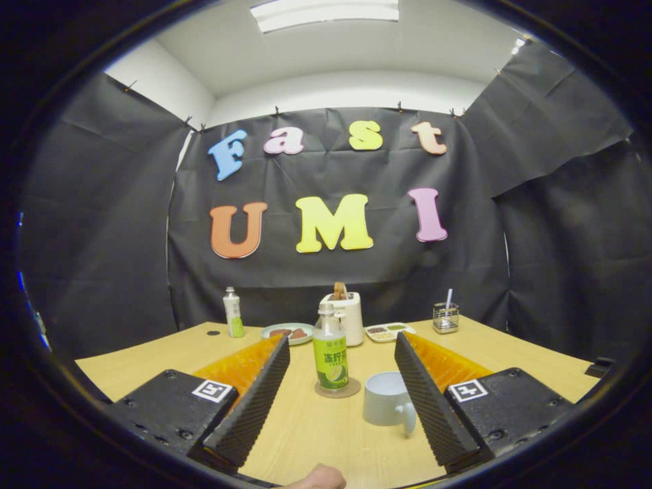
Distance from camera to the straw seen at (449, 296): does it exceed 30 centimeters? yes
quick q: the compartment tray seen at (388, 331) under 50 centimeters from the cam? no
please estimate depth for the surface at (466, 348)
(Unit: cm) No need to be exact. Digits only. 42
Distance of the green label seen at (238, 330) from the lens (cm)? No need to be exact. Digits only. 70
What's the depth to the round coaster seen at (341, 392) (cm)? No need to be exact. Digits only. 33
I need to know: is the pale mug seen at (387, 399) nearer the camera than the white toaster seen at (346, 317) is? yes
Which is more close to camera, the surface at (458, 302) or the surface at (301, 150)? surface at (458, 302)
